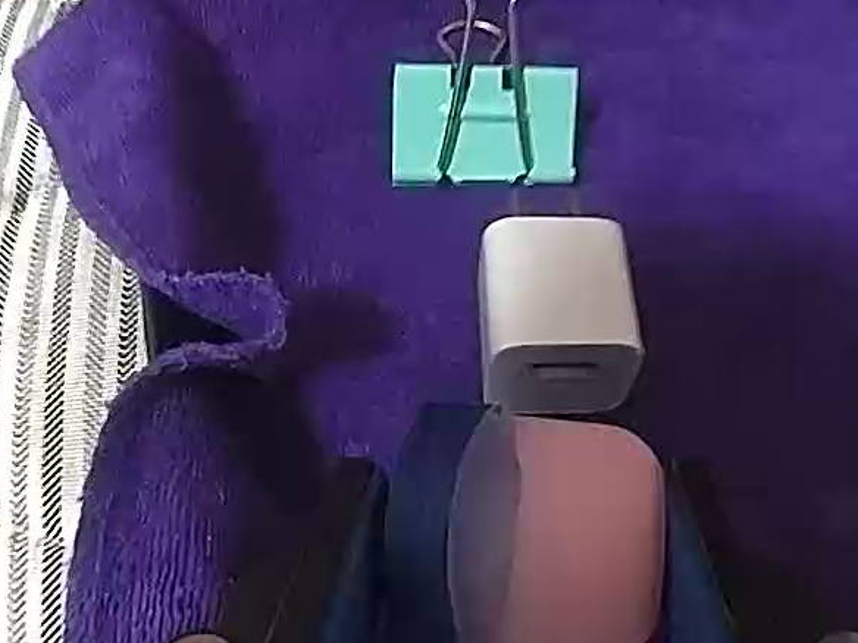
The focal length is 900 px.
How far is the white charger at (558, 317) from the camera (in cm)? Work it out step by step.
Real size ≈ 2.7 cm
Opposite edges: (481, 317), (636, 317)
Size in the image = 636 - 481 = 155 px
Depth = focal length × real size / size in the image = 900 × 2.7 / 155 = 15.7 cm
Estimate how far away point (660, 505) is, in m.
0.113
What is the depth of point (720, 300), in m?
0.194
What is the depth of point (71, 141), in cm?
15.9
